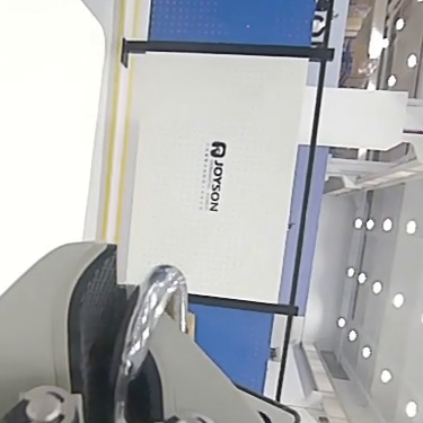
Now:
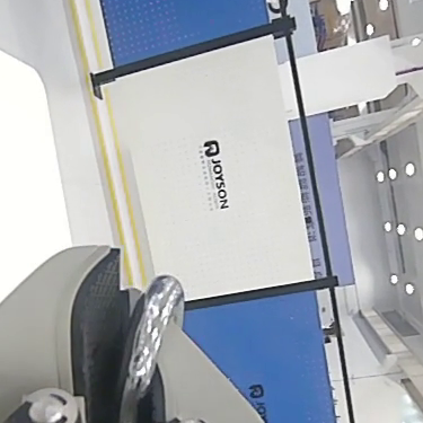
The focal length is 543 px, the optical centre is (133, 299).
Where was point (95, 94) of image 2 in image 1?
[121, 60]
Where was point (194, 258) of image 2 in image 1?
[171, 251]
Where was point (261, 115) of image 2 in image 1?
[272, 132]
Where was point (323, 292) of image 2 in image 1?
[281, 317]
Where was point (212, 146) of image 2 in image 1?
[219, 147]
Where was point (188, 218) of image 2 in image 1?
[175, 209]
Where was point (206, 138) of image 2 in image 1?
[216, 138]
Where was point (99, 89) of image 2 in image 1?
[127, 57]
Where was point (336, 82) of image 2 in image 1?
[347, 122]
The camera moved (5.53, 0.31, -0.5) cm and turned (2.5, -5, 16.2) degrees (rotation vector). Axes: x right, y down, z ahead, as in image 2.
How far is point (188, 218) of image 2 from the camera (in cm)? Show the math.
In image 1: (175, 209)
Lens distortion: small
With the camera's turn undone = (175, 209) rotated by (-2.5, 5, -16.2) degrees = (198, 217)
Shift in x = 198 - 188 = 10 px
Pixels from centre = 198 - 133 = 65 px
Depth = (focal length · move right - pixels from centre · move ahead) / shift = (543 · 5.53 - 65 · (-0.5)) / 10 = (3002.79 - (-32.5)) / 10 = 3035.29 / 10 = 303.5 cm
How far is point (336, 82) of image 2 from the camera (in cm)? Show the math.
In image 1: (347, 122)
Lens distortion: small
With the camera's turn undone = (347, 122) rotated by (-2.5, 5, -16.2) degrees = (343, 82)
Shift in x = 343 - 336 = 7 px, too small to triangulate
Depth by eye ≈ 620.2 cm
